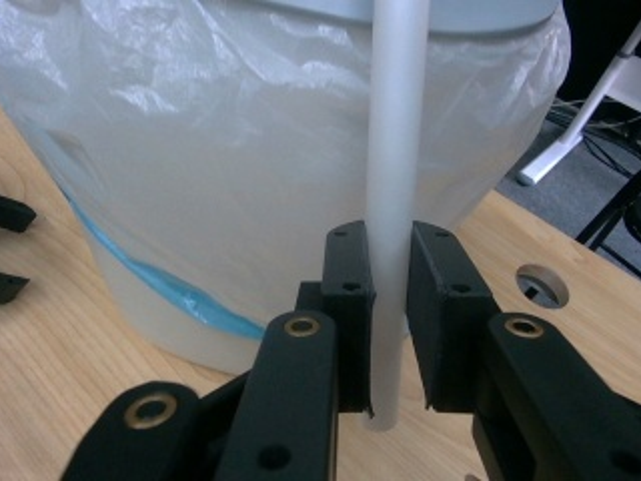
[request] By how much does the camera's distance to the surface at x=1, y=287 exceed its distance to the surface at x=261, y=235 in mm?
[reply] around 149 mm
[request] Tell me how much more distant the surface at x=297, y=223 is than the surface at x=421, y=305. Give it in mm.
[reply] around 47 mm
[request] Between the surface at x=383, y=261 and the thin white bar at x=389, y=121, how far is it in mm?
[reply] around 31 mm
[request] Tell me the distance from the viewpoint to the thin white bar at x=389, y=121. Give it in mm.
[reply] around 87 mm
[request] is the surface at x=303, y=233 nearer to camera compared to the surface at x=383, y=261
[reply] no
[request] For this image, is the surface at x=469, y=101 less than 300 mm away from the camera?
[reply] yes
